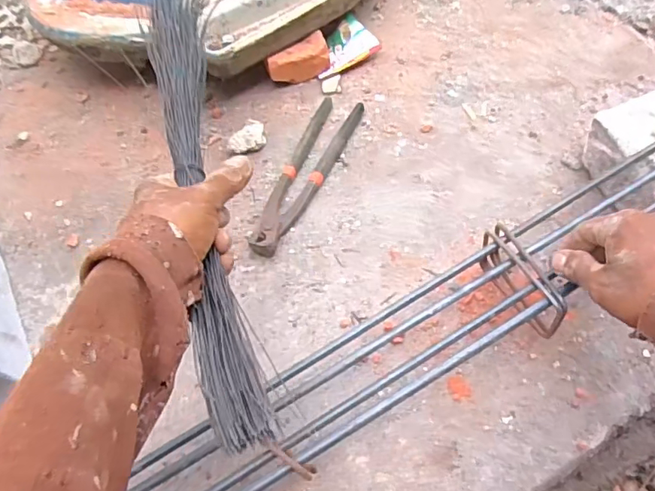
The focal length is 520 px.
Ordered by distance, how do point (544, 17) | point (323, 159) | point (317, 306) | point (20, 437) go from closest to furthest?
point (20, 437) < point (317, 306) < point (323, 159) < point (544, 17)

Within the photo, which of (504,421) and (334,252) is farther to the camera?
(334,252)

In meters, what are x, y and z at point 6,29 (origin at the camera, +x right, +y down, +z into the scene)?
(-0.461, -0.312, 0.803)

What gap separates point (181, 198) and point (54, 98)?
50.4 cm

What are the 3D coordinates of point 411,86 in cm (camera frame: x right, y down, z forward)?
(10.7, -20.0, 64.8)

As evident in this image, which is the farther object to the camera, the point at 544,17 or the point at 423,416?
the point at 544,17

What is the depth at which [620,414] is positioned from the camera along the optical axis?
1.343 ft

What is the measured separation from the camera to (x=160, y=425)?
459 millimetres

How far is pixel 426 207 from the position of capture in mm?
546

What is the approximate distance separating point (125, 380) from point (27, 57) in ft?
2.222

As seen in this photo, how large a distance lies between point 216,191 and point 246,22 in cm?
39.1

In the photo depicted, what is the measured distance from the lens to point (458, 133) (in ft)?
1.941

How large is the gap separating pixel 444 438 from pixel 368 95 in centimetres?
41.6

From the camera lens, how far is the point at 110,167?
64.4 cm

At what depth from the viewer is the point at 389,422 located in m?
0.433

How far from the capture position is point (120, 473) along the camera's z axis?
0.858 feet

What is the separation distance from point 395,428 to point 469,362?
0.284 feet

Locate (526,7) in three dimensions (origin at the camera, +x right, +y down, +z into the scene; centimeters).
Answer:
(27.3, -32.6, 69.4)

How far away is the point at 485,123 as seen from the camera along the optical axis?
59.5cm

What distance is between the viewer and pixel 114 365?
270 mm

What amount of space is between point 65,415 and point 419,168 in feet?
1.409

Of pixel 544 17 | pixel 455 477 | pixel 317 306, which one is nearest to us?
pixel 455 477
